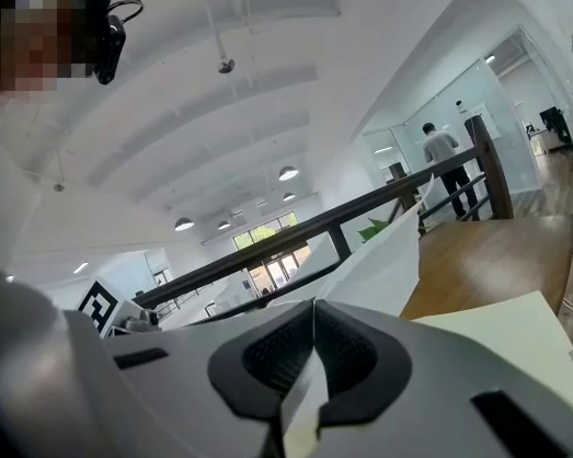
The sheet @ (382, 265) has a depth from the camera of 0.13 metres.
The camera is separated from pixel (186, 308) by 4.43 metres.
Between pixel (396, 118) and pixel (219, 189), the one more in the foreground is pixel (396, 118).
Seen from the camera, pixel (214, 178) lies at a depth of 4.55 metres.
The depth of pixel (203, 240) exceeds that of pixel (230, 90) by 3.43 metres.
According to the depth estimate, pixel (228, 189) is 5.11 metres from the camera.
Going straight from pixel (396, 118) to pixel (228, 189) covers 5.05 metres.
